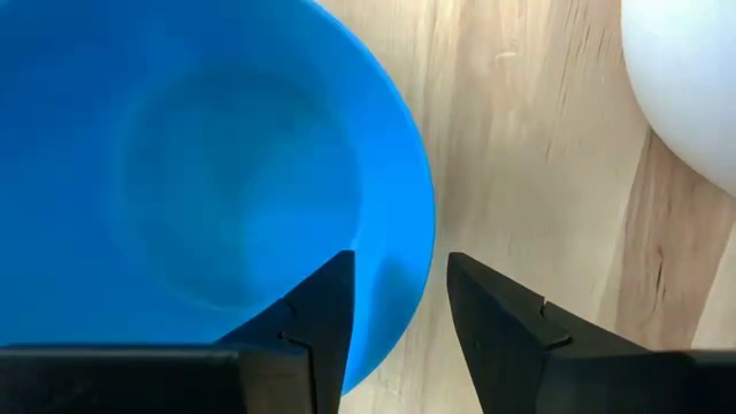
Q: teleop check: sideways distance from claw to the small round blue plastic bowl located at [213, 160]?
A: 6.6 centimeters left
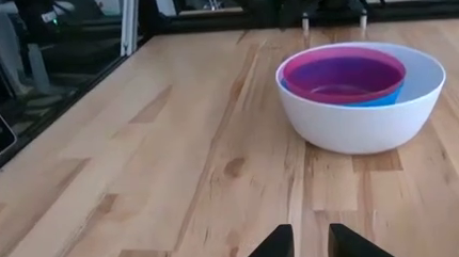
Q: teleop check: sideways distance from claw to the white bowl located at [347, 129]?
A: 4.9 centimeters right
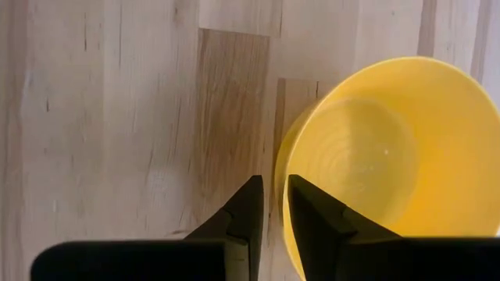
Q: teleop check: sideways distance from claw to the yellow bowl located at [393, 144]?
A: 7.6 centimeters right
